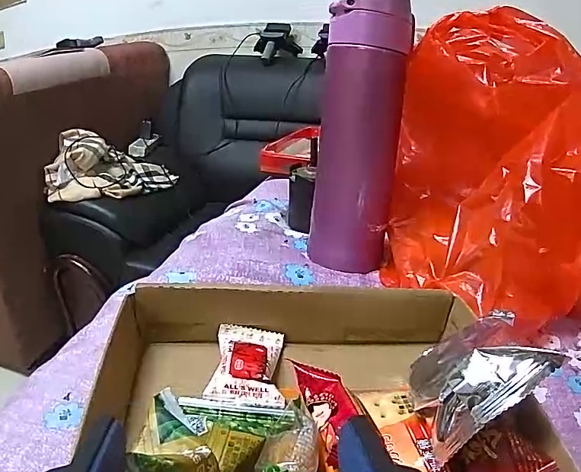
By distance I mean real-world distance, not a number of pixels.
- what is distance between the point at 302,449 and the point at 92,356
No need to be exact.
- 0.15 metres.
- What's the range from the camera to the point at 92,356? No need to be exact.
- 0.26 metres.
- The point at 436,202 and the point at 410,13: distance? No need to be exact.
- 0.15 metres.
